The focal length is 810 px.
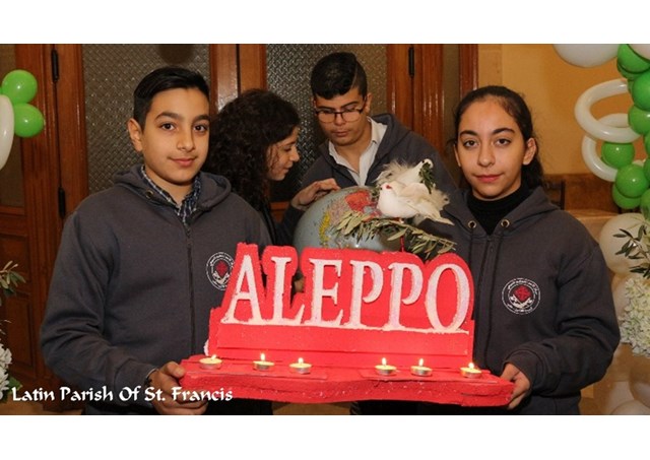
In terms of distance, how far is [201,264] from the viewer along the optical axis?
2.15 metres

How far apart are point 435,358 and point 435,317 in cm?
11

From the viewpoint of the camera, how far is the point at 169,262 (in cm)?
212

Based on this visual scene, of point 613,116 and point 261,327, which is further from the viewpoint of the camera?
point 613,116

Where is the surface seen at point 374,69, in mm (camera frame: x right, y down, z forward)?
(294, -956, 4855)

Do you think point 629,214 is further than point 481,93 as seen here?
Yes

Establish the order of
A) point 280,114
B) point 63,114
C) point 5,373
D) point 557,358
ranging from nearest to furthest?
1. point 557,358
2. point 5,373
3. point 280,114
4. point 63,114

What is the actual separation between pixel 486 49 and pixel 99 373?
13.5ft

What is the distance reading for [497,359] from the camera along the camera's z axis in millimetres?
2197

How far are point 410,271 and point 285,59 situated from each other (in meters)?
2.83

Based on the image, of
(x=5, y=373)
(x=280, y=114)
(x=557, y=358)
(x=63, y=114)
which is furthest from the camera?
(x=63, y=114)

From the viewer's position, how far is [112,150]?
4477 millimetres

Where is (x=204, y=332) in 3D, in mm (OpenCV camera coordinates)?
(-318, 271, 2152)

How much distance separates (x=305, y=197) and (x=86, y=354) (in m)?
1.16

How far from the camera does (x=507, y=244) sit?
2.24 metres

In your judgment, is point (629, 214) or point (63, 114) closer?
point (629, 214)

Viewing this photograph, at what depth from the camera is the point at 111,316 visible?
211 centimetres

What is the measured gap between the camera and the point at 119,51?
14.5 feet

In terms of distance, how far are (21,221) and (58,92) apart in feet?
2.47

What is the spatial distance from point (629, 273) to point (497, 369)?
1269mm

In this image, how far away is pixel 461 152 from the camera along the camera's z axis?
89.2 inches

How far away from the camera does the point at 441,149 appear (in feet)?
16.4

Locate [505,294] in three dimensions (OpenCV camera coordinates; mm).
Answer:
(484, 175, 2189)
